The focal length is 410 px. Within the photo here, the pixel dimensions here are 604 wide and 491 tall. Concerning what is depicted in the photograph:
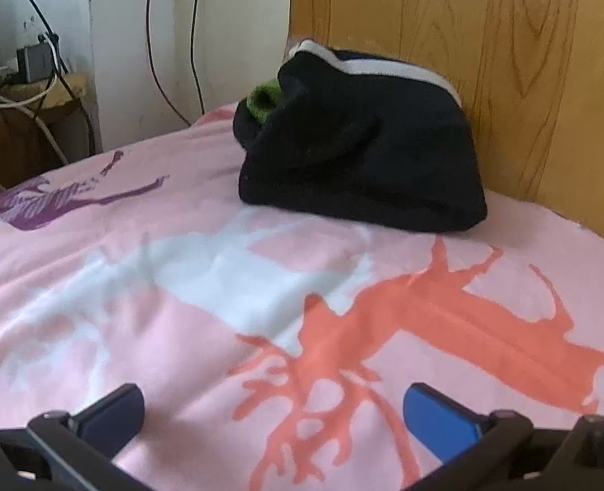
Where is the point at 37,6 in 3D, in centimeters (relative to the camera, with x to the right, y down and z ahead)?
(-39.6, -38.6, 47.0)

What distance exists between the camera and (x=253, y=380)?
0.656 feet

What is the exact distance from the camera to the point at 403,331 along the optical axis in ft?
0.793

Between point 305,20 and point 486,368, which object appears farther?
point 305,20

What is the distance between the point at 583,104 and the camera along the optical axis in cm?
32.1

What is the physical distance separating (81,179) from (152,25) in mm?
292

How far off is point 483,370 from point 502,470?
0.165 metres

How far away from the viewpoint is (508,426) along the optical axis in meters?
0.085

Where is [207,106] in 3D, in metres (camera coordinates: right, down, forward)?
(-0.142, -0.216, 0.608)

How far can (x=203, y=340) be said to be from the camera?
8.64 inches

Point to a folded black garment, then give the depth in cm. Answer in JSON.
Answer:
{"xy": [358, 154], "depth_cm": 33.0}

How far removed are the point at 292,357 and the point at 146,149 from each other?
33.6 centimetres

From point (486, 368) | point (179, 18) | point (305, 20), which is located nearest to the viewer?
point (486, 368)

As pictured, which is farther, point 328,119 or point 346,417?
point 328,119

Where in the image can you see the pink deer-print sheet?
(214, 298)

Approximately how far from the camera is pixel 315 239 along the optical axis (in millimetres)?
311

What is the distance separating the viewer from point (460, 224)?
0.318 meters

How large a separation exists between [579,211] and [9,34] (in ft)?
2.952

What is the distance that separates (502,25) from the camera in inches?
13.07
